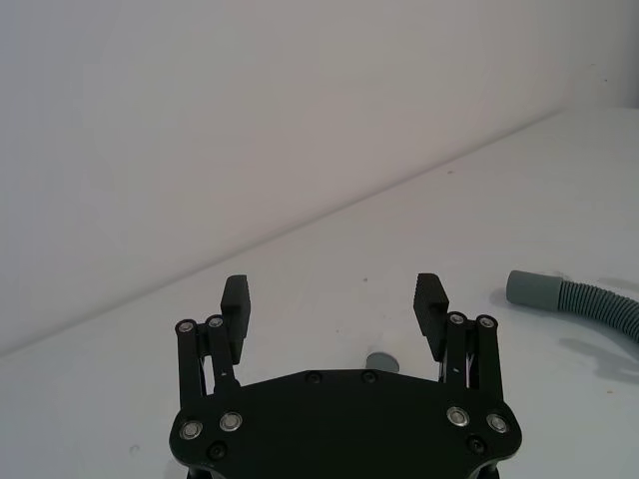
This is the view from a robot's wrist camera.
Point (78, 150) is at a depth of 0.38 metres.
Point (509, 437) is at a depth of 0.10 metres.
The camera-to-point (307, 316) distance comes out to 0.40 metres.
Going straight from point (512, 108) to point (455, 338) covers 0.72 metres.
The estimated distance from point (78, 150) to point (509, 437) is 0.42 metres.
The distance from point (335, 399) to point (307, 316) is 0.29 metres.
